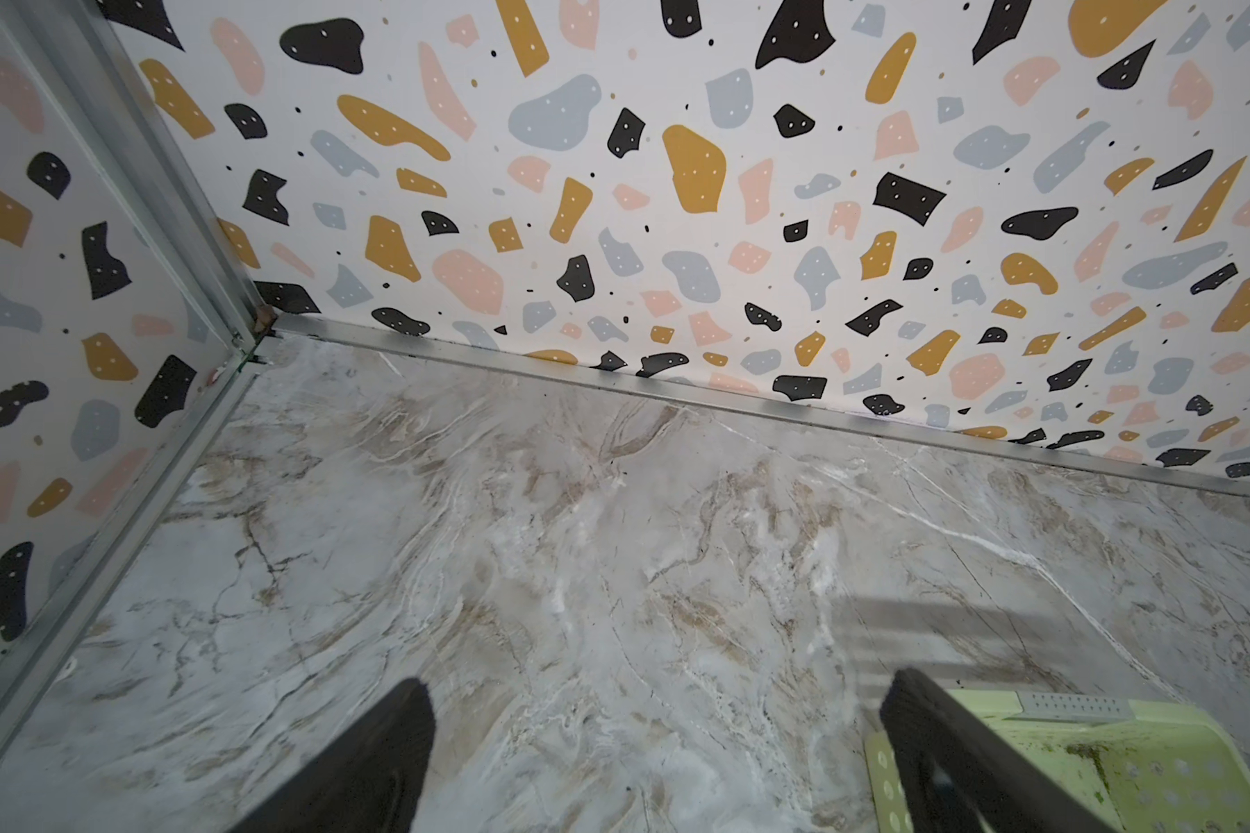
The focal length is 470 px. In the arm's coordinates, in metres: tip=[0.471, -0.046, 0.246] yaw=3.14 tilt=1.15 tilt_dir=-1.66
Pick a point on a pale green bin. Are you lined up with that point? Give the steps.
Pale green bin: pixel (1155, 768)
Going straight down, the gripper lands at: (574, 792)
Gap right in the picture: about 0.379 m
Gap up in the picture: about 0.010 m
Picture right, in the arm's axes = (cos(yaw), sin(yaw)) = (cos(3.14), sin(3.14)) = (-1.000, 0.002)
Picture up, in the arm's axes = (-sin(yaw), cos(yaw)) = (-0.002, -1.000)
Move = gap right * picture right + gap up * picture up = 0.379 * (-1.000, 0.002) + 0.010 * (-0.002, -1.000) = (-0.379, -0.009) m
Goal = tip + move = (0.471, -0.046) + (-0.379, -0.009) = (0.092, -0.055) m
Distance to move = sqrt((-0.379)^2 + (-0.009)^2) = 0.379 m
Lined up (within 0.02 m)? 0.379 >= 0.02, so no
